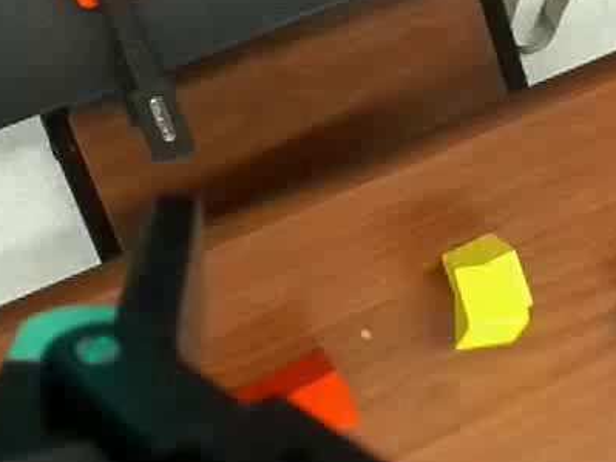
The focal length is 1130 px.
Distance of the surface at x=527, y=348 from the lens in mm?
592

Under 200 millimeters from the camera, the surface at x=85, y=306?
nope

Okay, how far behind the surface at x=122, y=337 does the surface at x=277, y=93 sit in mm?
970

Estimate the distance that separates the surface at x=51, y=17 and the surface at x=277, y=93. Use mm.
612

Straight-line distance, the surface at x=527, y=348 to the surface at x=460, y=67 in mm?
599

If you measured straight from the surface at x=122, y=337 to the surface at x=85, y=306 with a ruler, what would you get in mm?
419

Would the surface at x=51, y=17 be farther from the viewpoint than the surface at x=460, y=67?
nope

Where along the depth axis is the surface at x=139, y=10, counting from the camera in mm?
490

